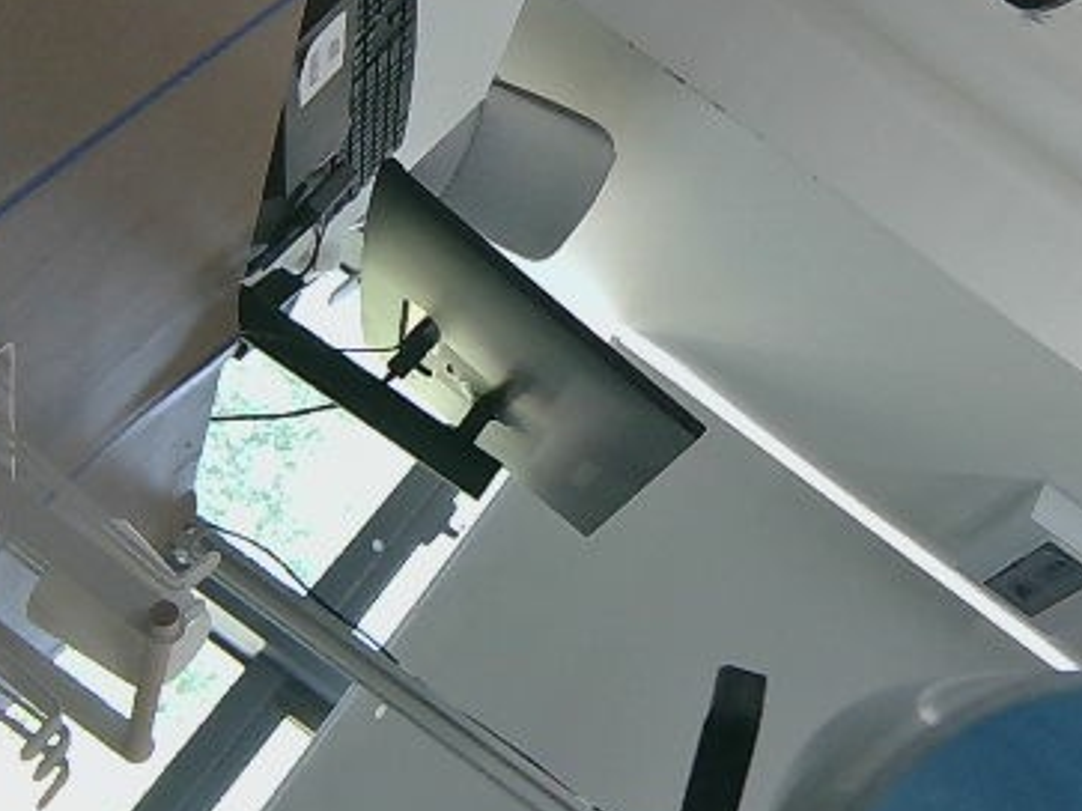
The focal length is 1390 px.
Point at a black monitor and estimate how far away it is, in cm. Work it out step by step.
Pixel: (585, 427)
Edge pixels: (364, 245), (645, 485)
Size in pixels = sqrt((645 - 364)**2 + (485 - 245)**2) = 370 px
Real size ~ 31.5 cm
Distance from the camera = focal length * real size / size in pixels = 1390 * 31.5 / 370 = 118.3 cm
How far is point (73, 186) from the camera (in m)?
0.68
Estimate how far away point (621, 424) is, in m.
1.10
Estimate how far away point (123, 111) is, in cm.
68.1
